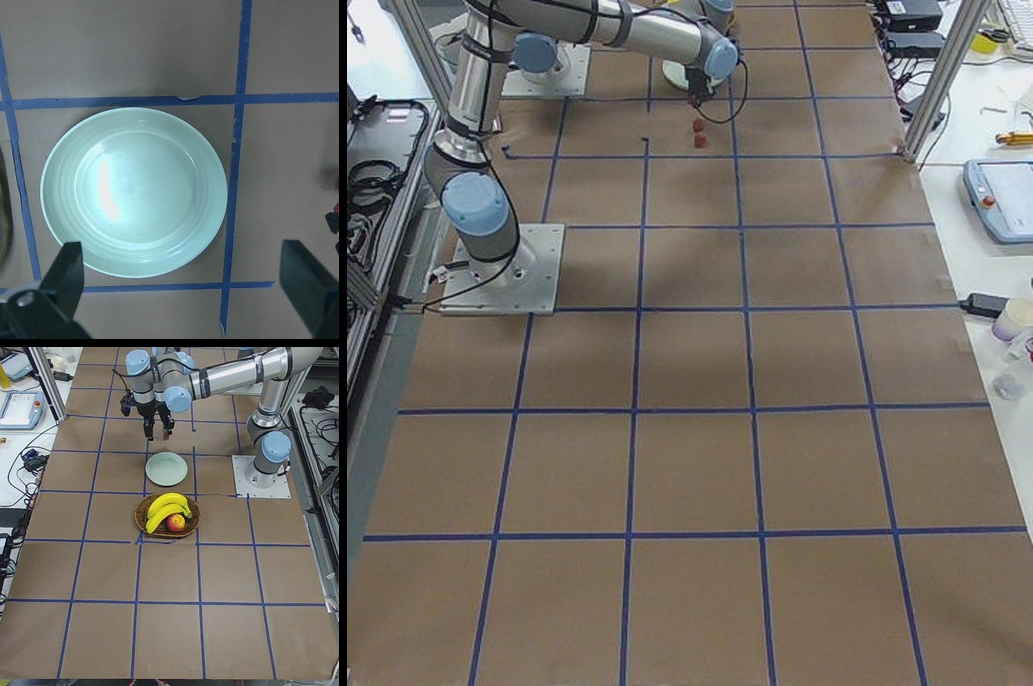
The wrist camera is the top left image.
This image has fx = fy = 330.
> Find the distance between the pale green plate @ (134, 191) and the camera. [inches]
Looking through the camera, the pale green plate @ (134, 191) is about 14.5 inches away.
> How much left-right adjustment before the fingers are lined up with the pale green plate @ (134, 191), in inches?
Laterally, the pale green plate @ (134, 191) lies away from the gripper tips by 1.6 inches to the left.
